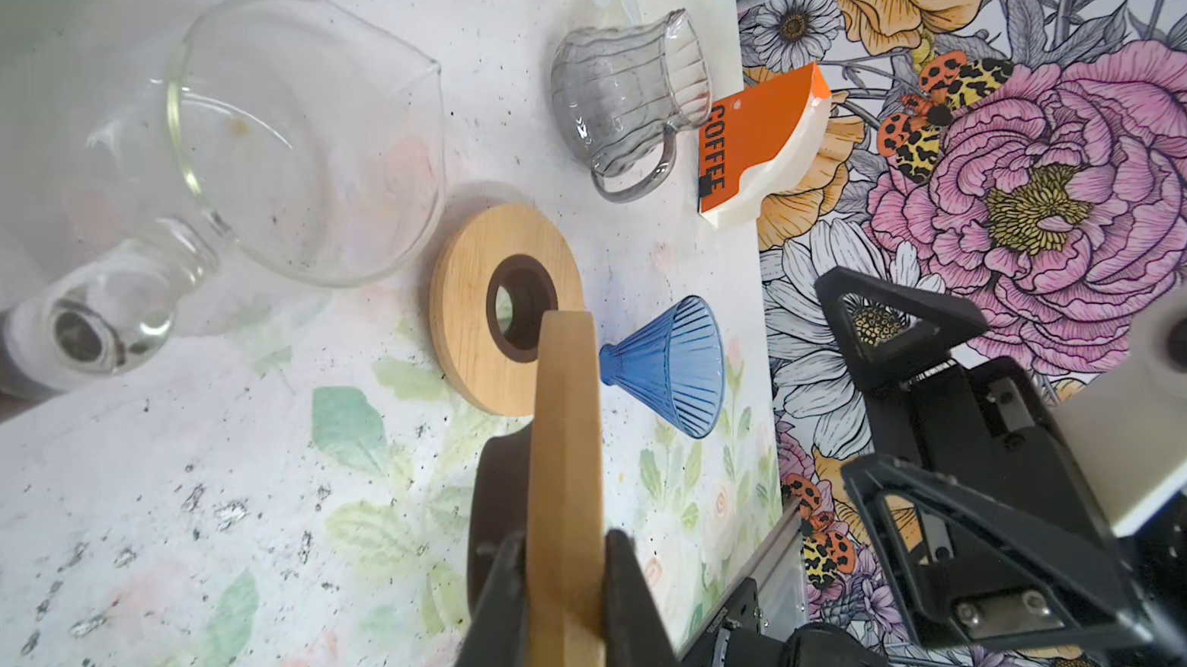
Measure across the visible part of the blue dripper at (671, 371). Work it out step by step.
Real size ≈ 9.0 cm
Edges: (645, 326), (708, 433)
Size in pixels = √((708 − 645)² + (433 − 326)²) = 124 px
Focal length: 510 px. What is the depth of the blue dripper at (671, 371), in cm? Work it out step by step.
Depth = focal length × real size / size in pixels = 510 × 9.0 / 124 = 37.0 cm
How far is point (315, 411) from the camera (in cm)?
23.8
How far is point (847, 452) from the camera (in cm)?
73.3
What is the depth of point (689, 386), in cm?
40.3
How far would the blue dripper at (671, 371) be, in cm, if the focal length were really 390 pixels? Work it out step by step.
Depth = focal length × real size / size in pixels = 390 × 9.0 / 124 = 28.3 cm
